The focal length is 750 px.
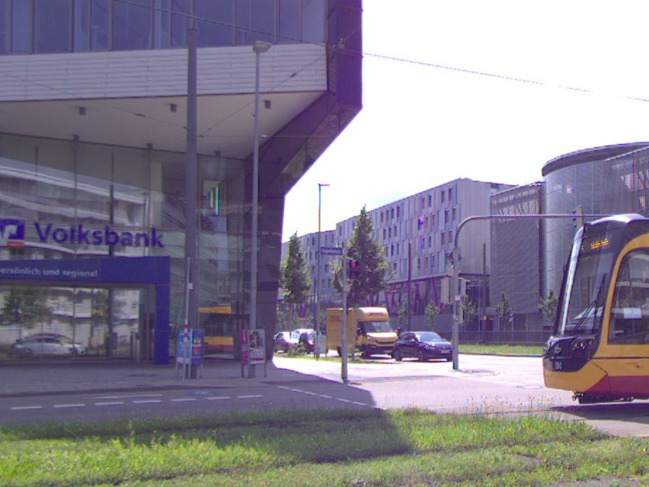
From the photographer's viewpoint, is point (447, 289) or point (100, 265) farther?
point (100, 265)

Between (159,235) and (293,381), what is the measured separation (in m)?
15.6

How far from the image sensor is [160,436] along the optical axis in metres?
8.96

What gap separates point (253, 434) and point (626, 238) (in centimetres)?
748

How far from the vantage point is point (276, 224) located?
30.4 metres

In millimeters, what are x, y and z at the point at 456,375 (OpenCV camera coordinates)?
(3497, 3331, 19334)

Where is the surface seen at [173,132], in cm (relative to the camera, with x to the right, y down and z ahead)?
(-561, -398, 3004)

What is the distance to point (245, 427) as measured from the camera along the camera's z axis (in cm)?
1028

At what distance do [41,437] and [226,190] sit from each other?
2750 centimetres

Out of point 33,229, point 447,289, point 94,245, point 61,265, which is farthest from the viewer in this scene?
point 94,245

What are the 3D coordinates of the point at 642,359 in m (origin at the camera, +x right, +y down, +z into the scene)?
(5.45, 1.89, 12.16)

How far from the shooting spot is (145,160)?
32.0 metres

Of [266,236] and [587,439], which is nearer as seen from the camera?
[587,439]

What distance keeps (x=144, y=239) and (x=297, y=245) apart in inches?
536

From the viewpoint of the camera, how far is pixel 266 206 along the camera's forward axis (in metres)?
30.3

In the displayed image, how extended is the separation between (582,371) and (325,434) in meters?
6.02

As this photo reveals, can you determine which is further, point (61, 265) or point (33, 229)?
point (33, 229)

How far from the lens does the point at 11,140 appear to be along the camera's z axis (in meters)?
30.6

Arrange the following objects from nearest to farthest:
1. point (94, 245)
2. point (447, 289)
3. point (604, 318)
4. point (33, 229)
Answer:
point (604, 318) → point (447, 289) → point (33, 229) → point (94, 245)

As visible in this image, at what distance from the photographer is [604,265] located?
1347 cm

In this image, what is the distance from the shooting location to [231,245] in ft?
109

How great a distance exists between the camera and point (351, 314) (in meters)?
43.3

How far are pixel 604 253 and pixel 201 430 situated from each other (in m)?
8.29
